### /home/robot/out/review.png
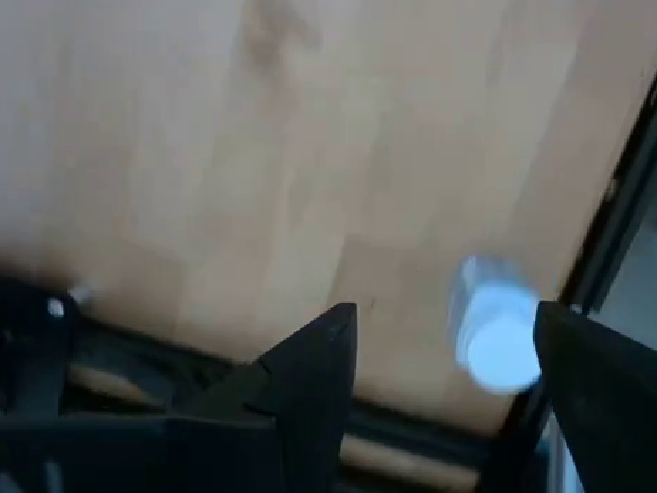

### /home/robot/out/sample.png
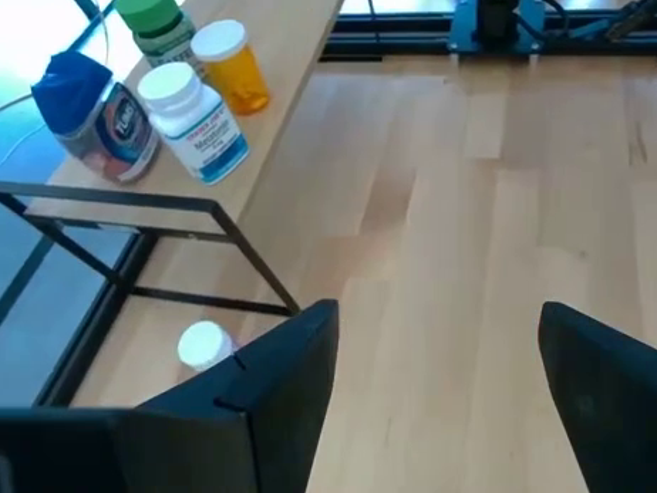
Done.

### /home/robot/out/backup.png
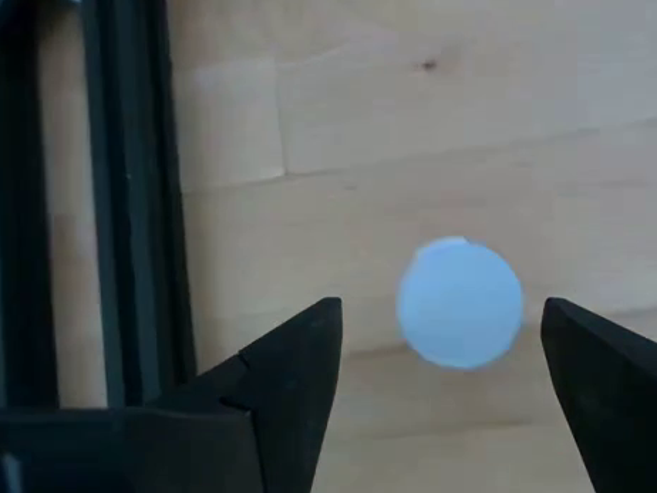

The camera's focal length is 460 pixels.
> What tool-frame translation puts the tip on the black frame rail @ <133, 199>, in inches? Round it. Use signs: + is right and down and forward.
(-4, -1, 3)
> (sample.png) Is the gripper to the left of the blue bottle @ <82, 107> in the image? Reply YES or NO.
NO
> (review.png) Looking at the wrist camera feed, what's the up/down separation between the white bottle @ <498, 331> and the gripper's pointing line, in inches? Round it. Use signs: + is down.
3
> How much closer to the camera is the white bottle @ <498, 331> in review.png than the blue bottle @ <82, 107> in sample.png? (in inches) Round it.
3
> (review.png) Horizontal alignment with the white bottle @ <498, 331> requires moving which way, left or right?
right
